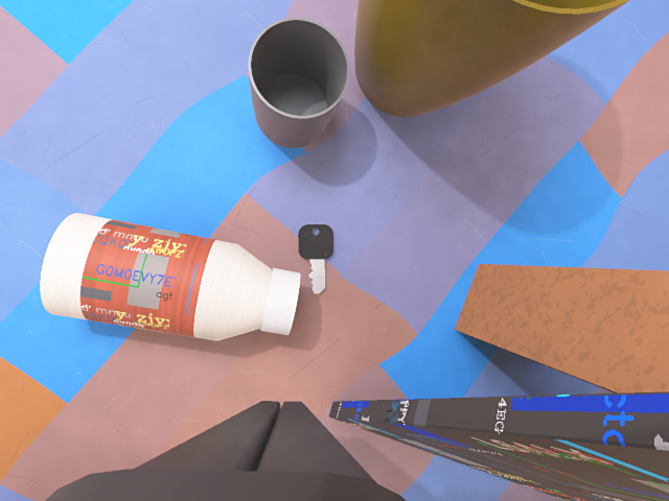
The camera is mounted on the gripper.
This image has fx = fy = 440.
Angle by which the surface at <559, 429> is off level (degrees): 90 degrees
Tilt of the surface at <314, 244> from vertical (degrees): 90 degrees
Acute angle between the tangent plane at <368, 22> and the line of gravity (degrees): 6 degrees
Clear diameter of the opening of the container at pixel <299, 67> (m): 0.039 m
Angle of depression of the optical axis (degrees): 81 degrees
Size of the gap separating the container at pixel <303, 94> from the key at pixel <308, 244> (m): 0.041 m
